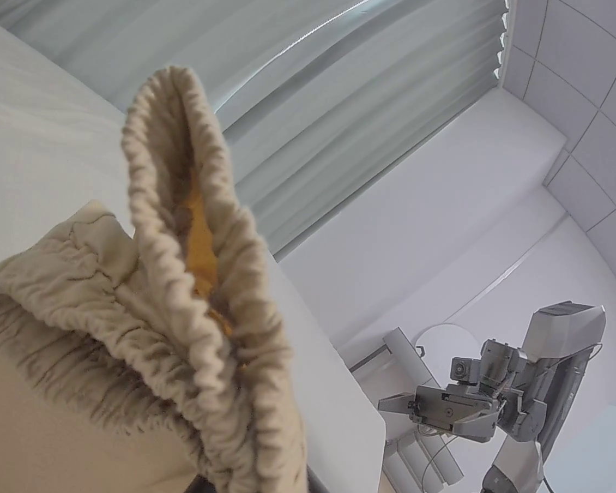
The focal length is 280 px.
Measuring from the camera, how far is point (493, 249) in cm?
262.0

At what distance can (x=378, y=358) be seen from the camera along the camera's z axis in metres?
2.492

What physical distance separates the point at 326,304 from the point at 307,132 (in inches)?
50.05

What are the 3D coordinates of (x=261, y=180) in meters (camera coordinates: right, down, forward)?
(-0.273, -0.407, 1.718)

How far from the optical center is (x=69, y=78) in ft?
2.142

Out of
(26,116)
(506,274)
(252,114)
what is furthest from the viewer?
(506,274)

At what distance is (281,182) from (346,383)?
1296 millimetres

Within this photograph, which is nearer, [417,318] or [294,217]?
[294,217]

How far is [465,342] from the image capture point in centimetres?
246.5

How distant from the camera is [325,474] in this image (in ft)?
1.212

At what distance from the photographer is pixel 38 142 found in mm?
300

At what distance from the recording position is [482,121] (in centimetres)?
231.7

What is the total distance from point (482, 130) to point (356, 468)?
273.3cm

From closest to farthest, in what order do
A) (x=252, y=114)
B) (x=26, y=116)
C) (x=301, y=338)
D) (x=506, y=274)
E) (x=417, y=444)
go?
1. (x=26, y=116)
2. (x=301, y=338)
3. (x=252, y=114)
4. (x=417, y=444)
5. (x=506, y=274)

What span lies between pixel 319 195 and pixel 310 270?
1.954 ft

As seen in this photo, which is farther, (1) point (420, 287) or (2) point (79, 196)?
(1) point (420, 287)

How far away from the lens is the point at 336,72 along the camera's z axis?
138.6cm

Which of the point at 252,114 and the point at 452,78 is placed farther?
the point at 452,78

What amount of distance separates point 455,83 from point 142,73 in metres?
2.143

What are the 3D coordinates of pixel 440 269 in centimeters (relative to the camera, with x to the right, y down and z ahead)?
(121.5, 17.6, 254.5)

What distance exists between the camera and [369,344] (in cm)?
256.9

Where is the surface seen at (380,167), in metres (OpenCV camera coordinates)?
(0.580, -0.632, 2.292)

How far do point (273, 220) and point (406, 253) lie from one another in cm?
104.8
